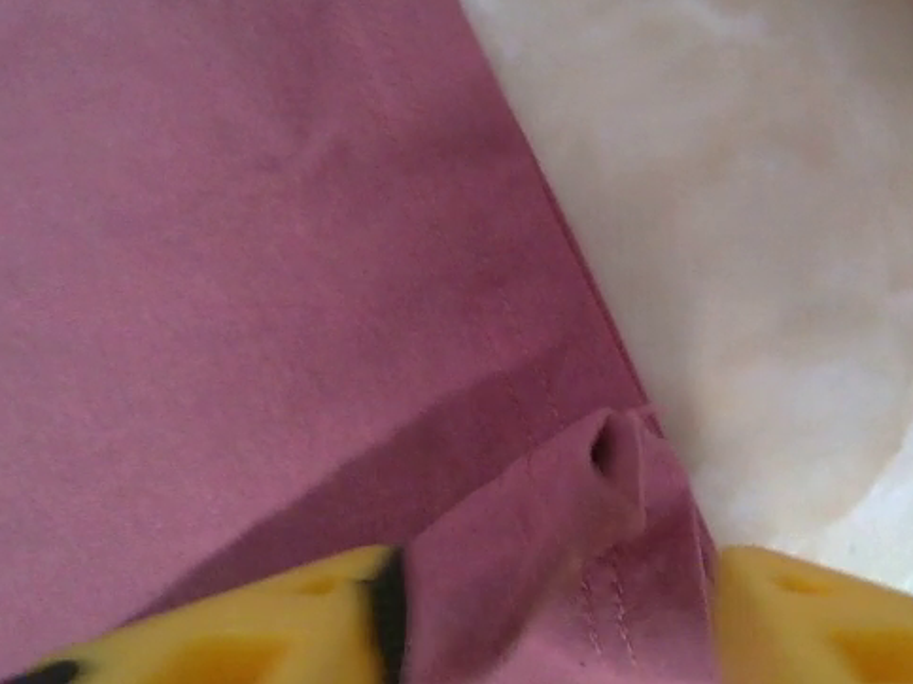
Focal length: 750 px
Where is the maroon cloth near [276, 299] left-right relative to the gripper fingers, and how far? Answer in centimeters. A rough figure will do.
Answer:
5 to the left
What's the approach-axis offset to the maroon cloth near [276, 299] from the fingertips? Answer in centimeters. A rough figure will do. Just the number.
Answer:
6
